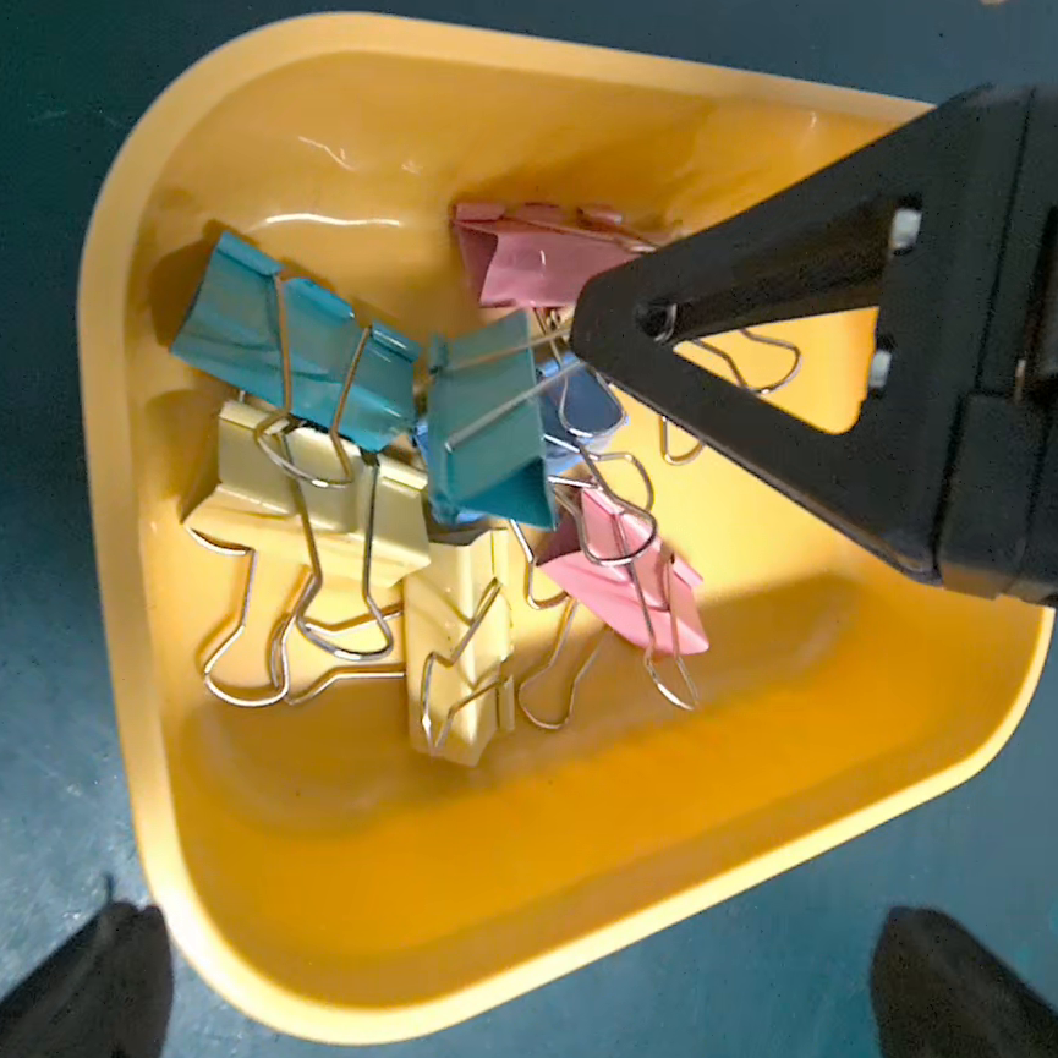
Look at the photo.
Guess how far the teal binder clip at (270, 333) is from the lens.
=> Roughly 17.5 centimetres.
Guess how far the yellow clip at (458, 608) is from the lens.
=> Roughly 19.4 centimetres.
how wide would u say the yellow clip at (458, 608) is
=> Roughly 2.6 centimetres.
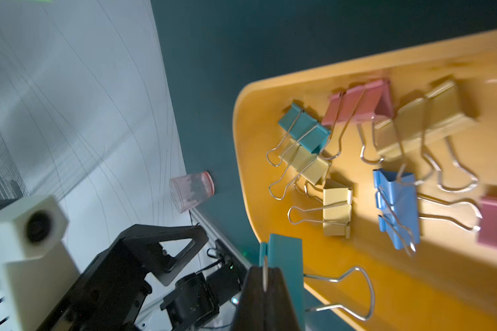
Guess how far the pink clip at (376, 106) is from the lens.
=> Roughly 15.2 centimetres.
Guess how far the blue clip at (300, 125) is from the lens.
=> Roughly 22.0 centimetres.
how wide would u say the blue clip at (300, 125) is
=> Roughly 2.6 centimetres.
